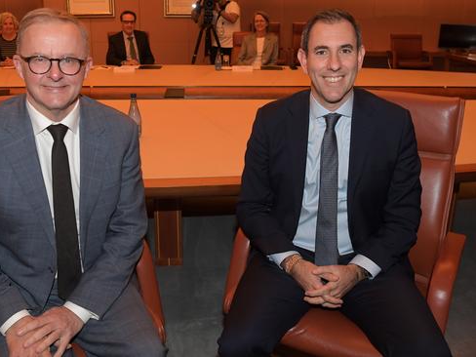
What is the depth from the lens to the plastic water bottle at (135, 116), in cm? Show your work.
Opposite edges: (131, 93), (140, 135)
Real span across the line of sight ≈ 20.7 cm
Apparent span = √((140 − 131)² + (135 − 93)²) = 43 px
Focal length ≈ 560 px
Distance = focal length × real span / apparent span = 560 × 20.7 / 43 = 269.6 cm
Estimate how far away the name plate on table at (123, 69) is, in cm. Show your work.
Opposite edges: (112, 68), (138, 68)
Real span across the line of sight ≈ 23.6 cm
Apparent span = 138 − 112 = 26 px
Distance = focal length × real span / apparent span = 560 × 23.6 / 26 = 508.3 cm
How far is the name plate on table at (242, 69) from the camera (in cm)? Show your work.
Opposite edges: (231, 68), (254, 68)
Real span across the line of sight ≈ 21.0 cm
Apparent span = 254 − 231 = 23 px
Distance = focal length × real span / apparent span = 560 × 21.0 / 23 = 511.3 cm
